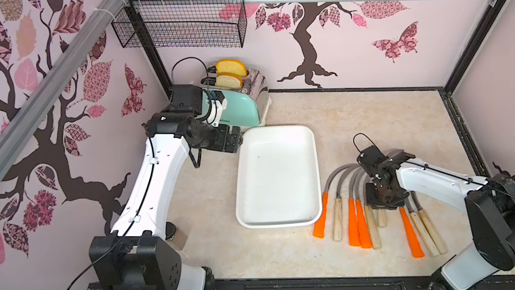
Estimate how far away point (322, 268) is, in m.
0.808
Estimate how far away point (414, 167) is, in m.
0.621
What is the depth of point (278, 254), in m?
0.832
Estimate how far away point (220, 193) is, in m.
0.956
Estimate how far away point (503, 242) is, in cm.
44.9
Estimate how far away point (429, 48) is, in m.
1.158
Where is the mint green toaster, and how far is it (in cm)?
(242, 109), 100.3 cm
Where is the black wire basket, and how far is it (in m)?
(168, 29), 1.078 m
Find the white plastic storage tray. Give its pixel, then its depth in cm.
(278, 186), 94.1 cm
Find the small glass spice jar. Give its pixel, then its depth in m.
(172, 234), 0.774 m
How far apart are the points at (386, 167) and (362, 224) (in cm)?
28.9
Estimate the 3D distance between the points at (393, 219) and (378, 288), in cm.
19.6
